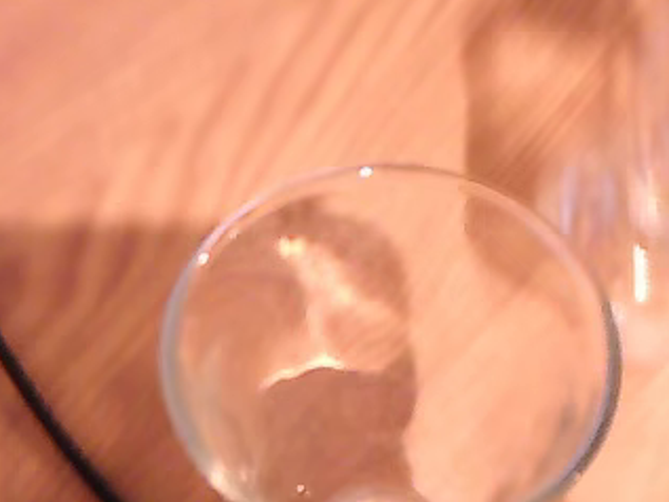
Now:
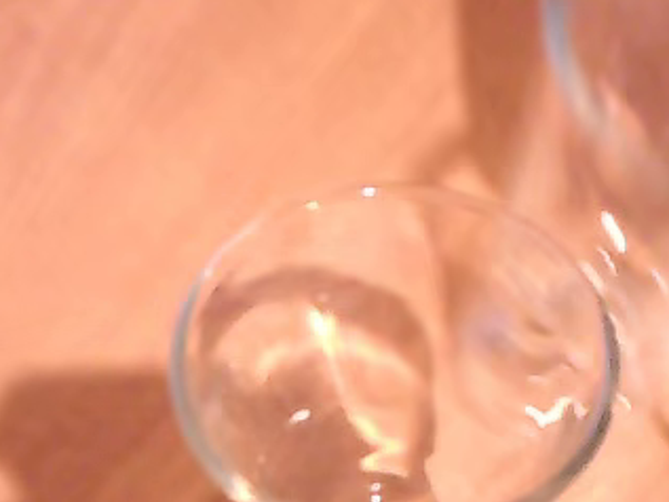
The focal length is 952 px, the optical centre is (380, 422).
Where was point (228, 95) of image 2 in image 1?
[437, 156]
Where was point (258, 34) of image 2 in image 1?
[470, 95]
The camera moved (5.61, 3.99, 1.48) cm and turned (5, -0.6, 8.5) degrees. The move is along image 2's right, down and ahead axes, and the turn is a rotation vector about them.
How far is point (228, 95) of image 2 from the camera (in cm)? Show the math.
In image 1: (437, 156)
Lens distortion: small
Without the rotation = (437, 156) rotated by (-5, 0.6, -8.5) degrees = (413, 237)
Parallax in x = 413 - 228 = 185 px
Pixels from centre = 413 - 380 = 33 px
Depth = (focal length * move right - pixels from centre * move ahead) / parallax = (952 * 5.61 - 33 * 1.48) / 185 = (5340.72 - 48.84) / 185 = 5291.88 / 185 = 28.6 cm
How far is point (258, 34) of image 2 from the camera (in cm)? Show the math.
In image 1: (470, 95)
Lens distortion: small
Without the rotation = (470, 95) rotated by (-5, 0.6, -8.5) degrees = (436, 175)
Parallax in x = 436 - 258 = 178 px
Pixels from centre = 436 - 380 = 56 px
Depth = (focal length * move right - pixels from centre * move ahead) / parallax = (952 * 5.61 - 56 * 1.48) / 178 = (5340.72 - 82.88) / 178 = 5257.84 / 178 = 29.5 cm
